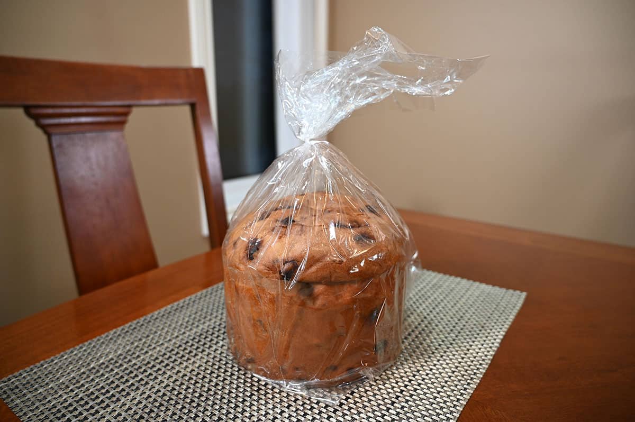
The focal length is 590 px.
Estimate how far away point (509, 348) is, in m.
0.57
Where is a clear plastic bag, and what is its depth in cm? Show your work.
Position in the image: (327, 230)
Opposite edges: (291, 390), (375, 27)
Size in the image = √((375 - 291)² + (390 - 27)²) = 373 px
True size ≈ 33.0 cm
Depth = focal length × true size / size in the image = 590 × 33.0 / 373 = 52.2 cm
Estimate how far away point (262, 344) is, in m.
0.52
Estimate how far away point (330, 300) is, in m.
0.49
